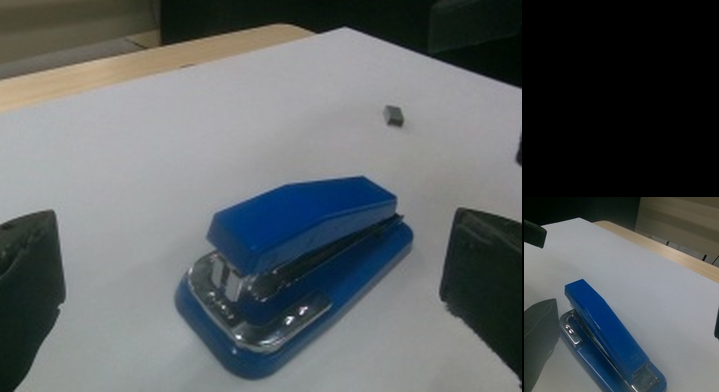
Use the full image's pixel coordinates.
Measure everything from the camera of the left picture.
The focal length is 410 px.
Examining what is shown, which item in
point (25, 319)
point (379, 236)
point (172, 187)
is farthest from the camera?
point (172, 187)

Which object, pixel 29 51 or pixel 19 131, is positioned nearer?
pixel 19 131

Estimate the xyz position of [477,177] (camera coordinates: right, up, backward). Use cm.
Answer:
(15.7, 1.3, -32.1)

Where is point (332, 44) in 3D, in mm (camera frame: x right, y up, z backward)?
(86, 187, -521)

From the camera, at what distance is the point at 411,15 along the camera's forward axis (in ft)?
2.758

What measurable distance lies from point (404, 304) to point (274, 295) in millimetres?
78

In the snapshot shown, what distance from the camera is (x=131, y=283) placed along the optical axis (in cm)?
18.7

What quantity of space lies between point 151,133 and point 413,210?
0.608ft

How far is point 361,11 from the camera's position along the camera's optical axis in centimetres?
91.4

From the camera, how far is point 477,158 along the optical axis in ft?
1.127

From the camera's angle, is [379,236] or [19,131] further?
[19,131]

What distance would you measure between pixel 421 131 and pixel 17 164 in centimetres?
31.6

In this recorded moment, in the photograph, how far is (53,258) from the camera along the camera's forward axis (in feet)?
0.252

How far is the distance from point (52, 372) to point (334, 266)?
132 millimetres

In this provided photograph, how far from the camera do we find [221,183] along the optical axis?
0.856ft

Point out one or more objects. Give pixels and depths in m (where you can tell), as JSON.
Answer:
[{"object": "stapler", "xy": [295, 266]}, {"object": "small dark block", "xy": [394, 115], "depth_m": 0.366}]

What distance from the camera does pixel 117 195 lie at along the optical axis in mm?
234

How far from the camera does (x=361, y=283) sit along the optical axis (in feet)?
0.671
